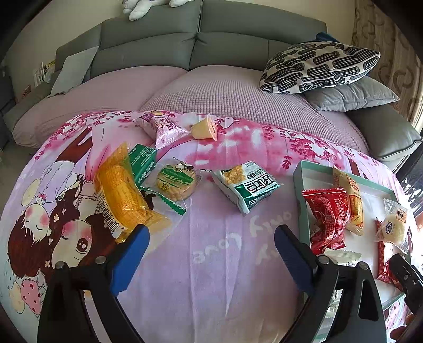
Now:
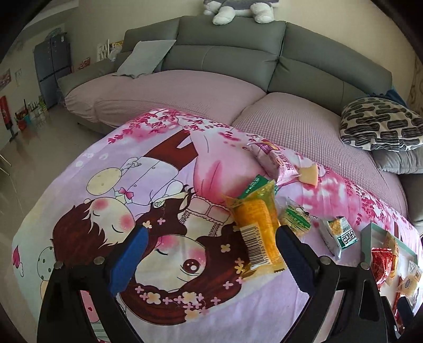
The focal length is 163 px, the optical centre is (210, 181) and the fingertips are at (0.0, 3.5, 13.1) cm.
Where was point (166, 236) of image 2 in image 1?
[67, 223]
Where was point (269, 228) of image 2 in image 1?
[114, 189]
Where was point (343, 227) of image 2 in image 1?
[248, 172]
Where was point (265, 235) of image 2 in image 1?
[110, 197]
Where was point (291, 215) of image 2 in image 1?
[167, 174]
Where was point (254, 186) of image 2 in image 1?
[129, 156]
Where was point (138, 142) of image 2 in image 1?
[54, 151]
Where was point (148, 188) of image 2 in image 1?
[55, 186]
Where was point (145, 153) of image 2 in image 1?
[55, 159]
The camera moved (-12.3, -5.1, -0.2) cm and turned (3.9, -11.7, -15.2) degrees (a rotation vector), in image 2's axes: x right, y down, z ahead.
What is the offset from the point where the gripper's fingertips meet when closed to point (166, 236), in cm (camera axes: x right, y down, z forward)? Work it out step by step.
In image 1: (67, 223)
Lens distortion: too large to triangulate
Estimated depth ~ 19.8 cm
Right of the camera ~ -5.8 cm
Down from the camera ~ 7.1 cm
Offset = (right, down, depth) - fingertips = (-5.8, 7.1, 19.8) - (0.0, 3.5, 13.1) = (-5.8, 3.6, 6.7) cm
Would closing now pinch that exact spot? no
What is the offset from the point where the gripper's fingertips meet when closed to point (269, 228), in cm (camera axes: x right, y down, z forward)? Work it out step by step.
In image 1: (114, 189)
Lens distortion: too large to triangulate
Estimated depth ~ 15.6 cm
Right of the camera ~ 6.1 cm
Down from the camera ~ 4.8 cm
Offset = (right, down, depth) - fingertips = (6.1, 4.8, 15.6) - (0.0, 3.5, 13.1) = (6.1, 1.3, 2.5) cm
Would closing now pinch that exact spot? no
